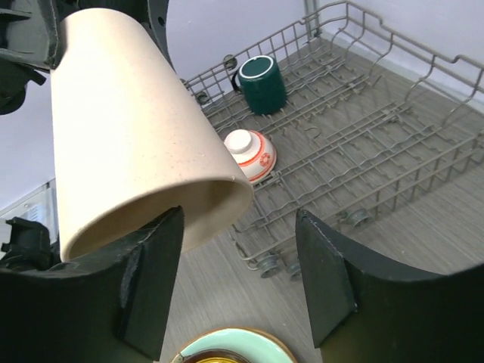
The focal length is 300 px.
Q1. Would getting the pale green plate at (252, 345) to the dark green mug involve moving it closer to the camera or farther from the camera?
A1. farther

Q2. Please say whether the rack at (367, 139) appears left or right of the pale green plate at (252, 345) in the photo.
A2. right

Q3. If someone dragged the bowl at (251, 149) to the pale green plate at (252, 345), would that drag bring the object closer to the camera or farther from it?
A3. closer

